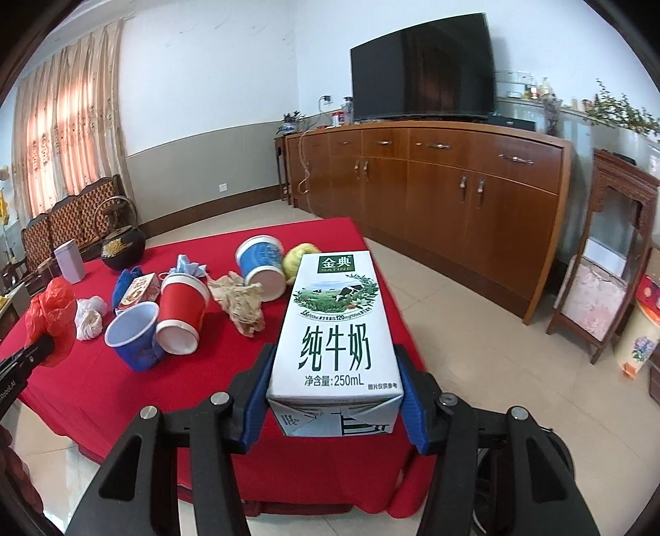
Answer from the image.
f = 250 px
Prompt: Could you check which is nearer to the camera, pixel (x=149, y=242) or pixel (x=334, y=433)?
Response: pixel (x=334, y=433)

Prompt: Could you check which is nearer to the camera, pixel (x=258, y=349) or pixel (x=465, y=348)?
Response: pixel (x=258, y=349)

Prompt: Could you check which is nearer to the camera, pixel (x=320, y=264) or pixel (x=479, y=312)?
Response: pixel (x=320, y=264)

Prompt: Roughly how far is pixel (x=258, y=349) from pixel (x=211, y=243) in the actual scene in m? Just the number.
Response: 0.412

